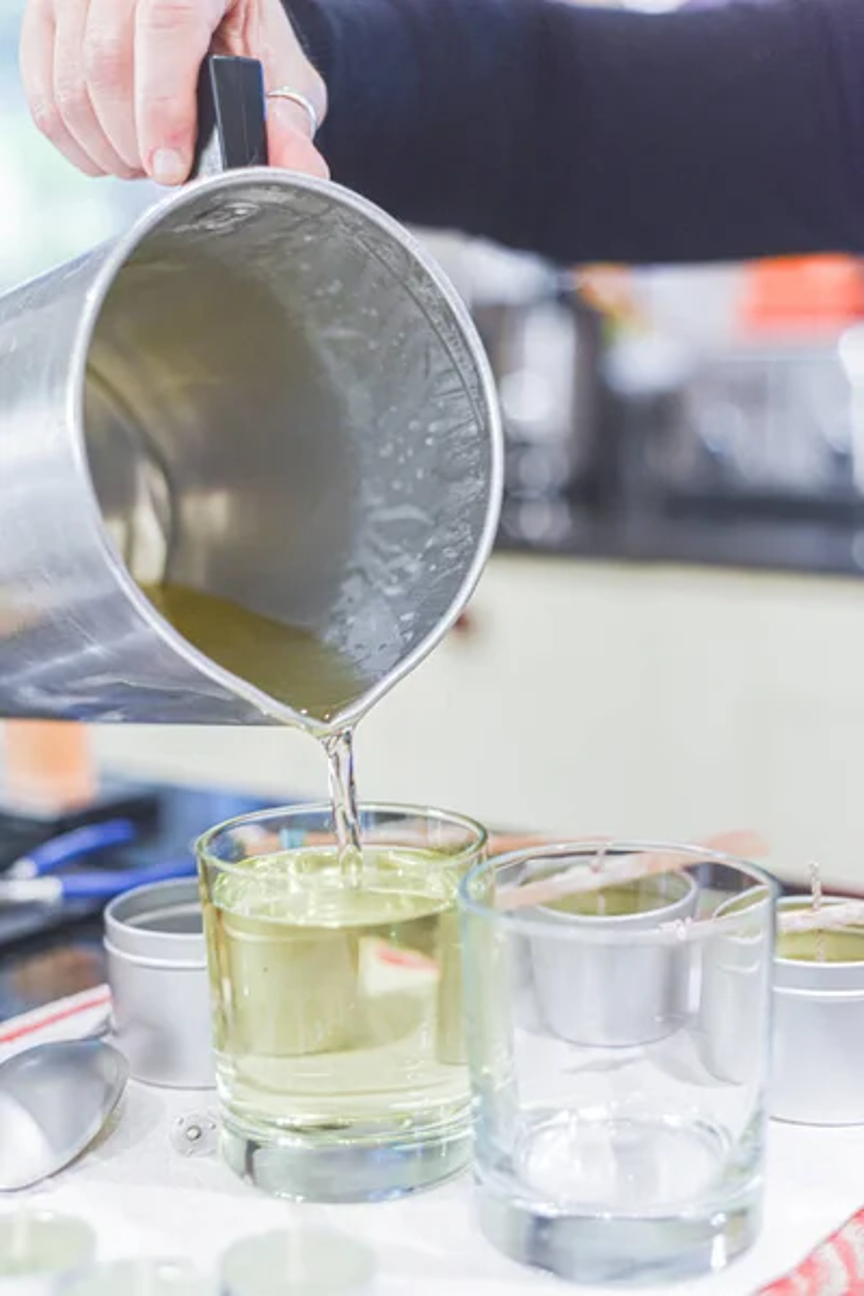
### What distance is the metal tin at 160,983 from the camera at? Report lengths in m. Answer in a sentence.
Along the camera's viewing axis, the metal tin at 160,983 is 0.712 m out.

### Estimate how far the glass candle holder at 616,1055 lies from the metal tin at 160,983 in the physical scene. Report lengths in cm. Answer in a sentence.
The estimated distance from the glass candle holder at 616,1055 to the metal tin at 160,983 is 14.0 cm.

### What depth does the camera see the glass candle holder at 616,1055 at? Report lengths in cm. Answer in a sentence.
From the lens, the glass candle holder at 616,1055 is about 64.3 cm away.

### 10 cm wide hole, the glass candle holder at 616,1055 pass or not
yes

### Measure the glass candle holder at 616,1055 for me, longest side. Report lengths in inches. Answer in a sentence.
Along its longest axis, the glass candle holder at 616,1055 measures 4.2 in.

